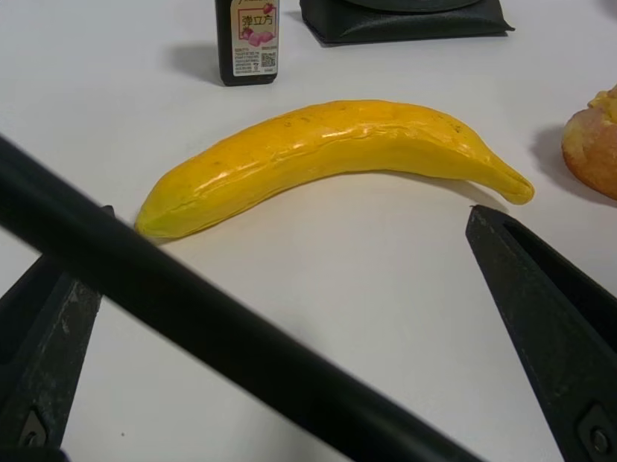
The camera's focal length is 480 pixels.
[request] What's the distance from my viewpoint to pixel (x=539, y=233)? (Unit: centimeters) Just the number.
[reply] 25.7
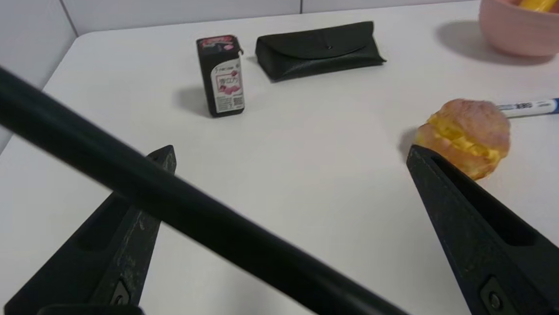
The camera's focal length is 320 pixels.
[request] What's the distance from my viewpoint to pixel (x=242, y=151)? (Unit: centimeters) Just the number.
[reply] 32.9
